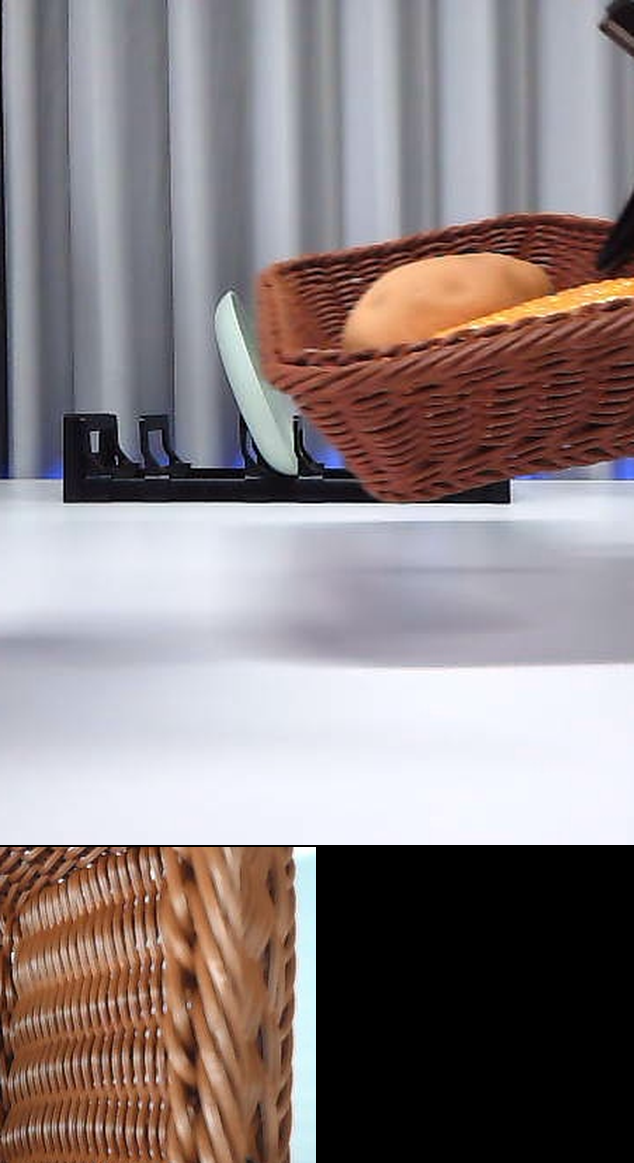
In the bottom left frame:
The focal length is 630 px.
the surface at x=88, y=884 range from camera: 9.5 inches.
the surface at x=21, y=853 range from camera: 9.8 inches.
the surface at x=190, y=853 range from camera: 4.8 inches.
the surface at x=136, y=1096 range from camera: 8.1 inches.
